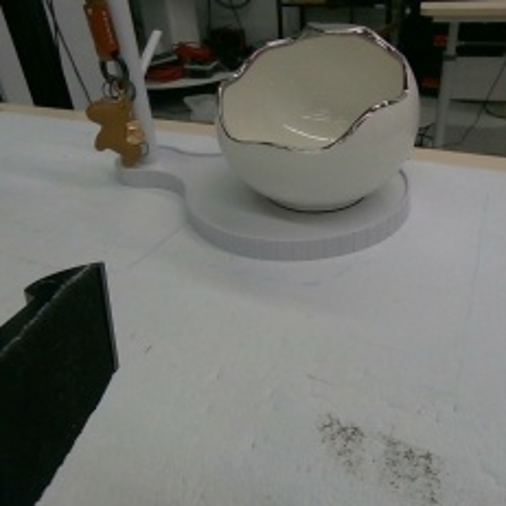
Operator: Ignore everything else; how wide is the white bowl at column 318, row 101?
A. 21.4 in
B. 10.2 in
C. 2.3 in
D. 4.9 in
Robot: D
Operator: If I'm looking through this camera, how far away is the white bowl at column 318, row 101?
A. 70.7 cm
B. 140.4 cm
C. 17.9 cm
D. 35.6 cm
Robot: D
